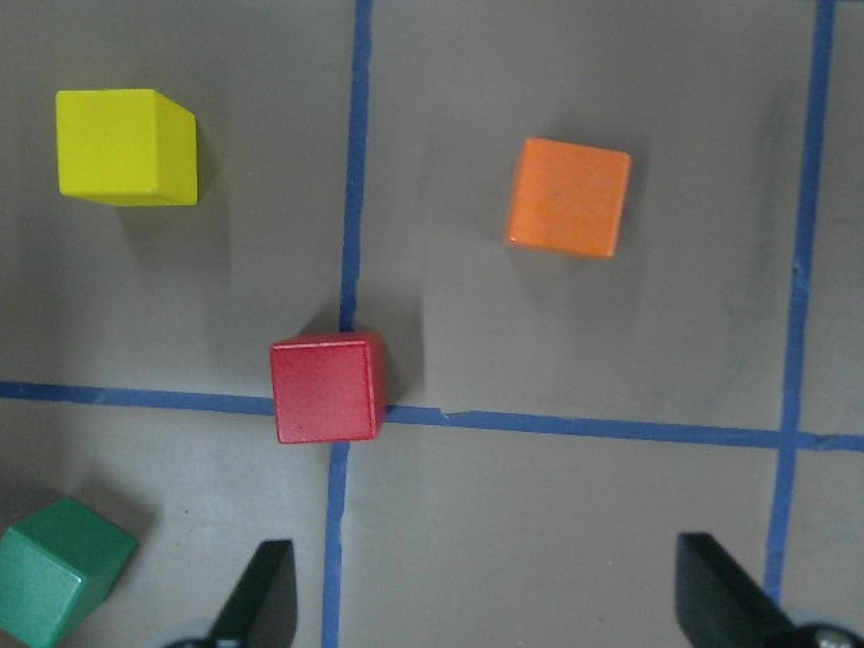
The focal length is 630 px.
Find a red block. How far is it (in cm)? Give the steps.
Position in the image: (328, 377)
Edges: (325, 335), (332, 440)
Span in the image = sqrt((332 - 325)**2 + (440 - 335)**2) = 105 px
True span ~ 5.1 cm
Distance = focal length * true span / span in the image = 630 * 5.1 / 105 = 30.6 cm
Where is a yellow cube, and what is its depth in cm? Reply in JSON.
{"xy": [127, 154], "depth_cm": 29.4}
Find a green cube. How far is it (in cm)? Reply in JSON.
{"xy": [64, 556], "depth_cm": 31.5}
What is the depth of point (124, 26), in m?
0.338
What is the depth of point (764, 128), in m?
0.331
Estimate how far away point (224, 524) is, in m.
0.358
